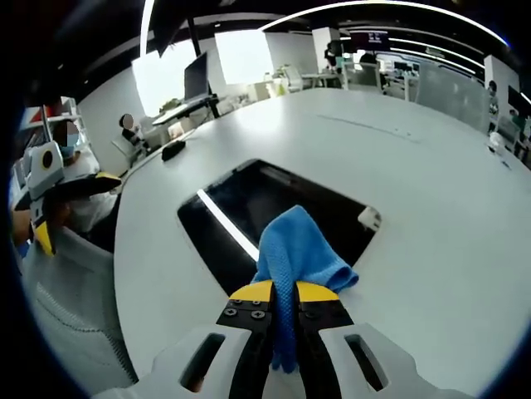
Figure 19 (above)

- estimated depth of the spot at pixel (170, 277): 151 mm.
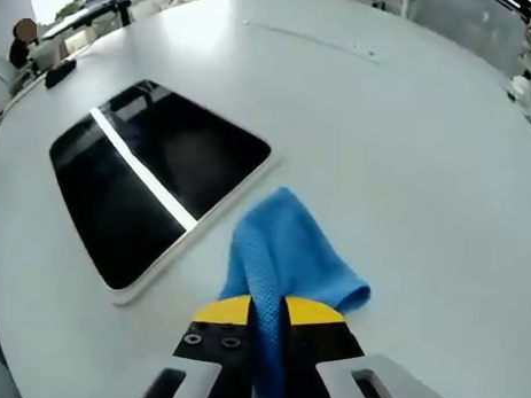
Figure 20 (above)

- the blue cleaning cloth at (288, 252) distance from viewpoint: 123 mm.
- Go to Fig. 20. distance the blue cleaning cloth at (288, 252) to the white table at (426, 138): 198 mm.
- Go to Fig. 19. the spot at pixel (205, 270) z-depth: 155 mm.
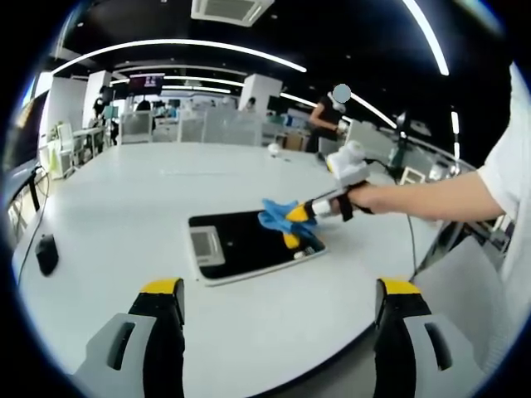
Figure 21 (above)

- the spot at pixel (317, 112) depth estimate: 1591 mm.
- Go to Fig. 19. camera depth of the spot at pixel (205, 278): 147 mm.
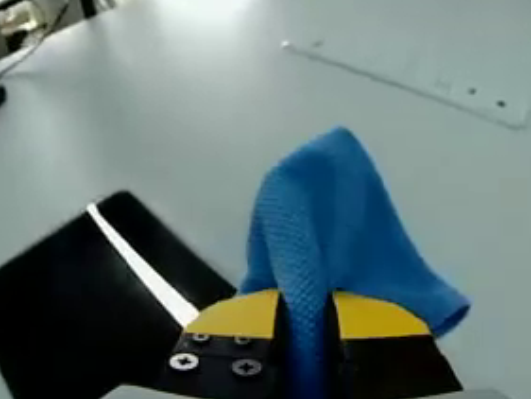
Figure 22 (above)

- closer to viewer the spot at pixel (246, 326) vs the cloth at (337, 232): The spot at pixel (246, 326).
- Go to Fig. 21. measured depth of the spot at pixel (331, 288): 236 mm.
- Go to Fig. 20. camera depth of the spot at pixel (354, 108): 227 mm.
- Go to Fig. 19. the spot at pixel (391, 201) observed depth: 176 mm.
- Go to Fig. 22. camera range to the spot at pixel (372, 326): 93 mm.
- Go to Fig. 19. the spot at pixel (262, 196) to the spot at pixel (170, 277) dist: 146 mm.
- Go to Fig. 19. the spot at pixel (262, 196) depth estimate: 215 mm.
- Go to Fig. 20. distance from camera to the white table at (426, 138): 206 mm.
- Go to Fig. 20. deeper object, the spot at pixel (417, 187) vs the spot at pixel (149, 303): The spot at pixel (417, 187).
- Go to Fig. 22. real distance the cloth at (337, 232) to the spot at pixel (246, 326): 51 mm.
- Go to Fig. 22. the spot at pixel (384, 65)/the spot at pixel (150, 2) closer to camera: The spot at pixel (384, 65).
